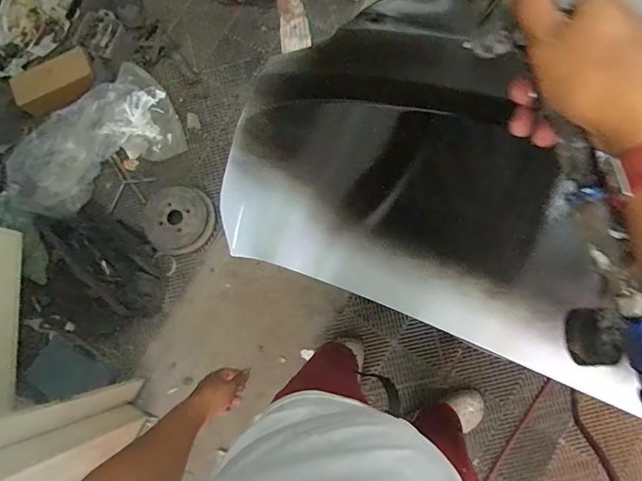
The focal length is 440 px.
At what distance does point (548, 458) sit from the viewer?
1346mm

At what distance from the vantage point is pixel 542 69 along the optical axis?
25.3 cm

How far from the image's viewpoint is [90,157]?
5.145 feet

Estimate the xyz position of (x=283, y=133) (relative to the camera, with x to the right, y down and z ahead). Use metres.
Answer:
(-0.051, -0.154, 0.631)

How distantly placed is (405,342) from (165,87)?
1.241 m

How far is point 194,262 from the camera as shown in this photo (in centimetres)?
155.3

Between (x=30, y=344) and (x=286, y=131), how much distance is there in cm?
130.2

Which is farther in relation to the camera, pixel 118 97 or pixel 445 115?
pixel 118 97

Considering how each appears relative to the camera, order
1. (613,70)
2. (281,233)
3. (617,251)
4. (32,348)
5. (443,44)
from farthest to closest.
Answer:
(32,348), (281,233), (443,44), (617,251), (613,70)

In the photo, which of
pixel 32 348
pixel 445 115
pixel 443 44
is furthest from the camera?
pixel 32 348

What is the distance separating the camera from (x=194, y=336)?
1.547 m

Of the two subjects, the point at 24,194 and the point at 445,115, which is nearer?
the point at 445,115

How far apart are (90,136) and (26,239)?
39.7 cm

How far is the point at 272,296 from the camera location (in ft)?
5.062

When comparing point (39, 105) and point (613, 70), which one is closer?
point (613, 70)

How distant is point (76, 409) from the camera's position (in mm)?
1173

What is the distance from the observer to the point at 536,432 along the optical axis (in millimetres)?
1361

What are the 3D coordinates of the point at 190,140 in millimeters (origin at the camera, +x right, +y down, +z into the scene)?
(-479, -374, 1671)

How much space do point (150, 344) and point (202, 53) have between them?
1068 mm

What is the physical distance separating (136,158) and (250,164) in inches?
44.60

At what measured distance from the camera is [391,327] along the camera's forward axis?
144.0 cm

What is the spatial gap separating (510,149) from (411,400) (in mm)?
1062

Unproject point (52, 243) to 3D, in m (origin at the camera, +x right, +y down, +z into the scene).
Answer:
(-0.864, 0.008, 1.501)
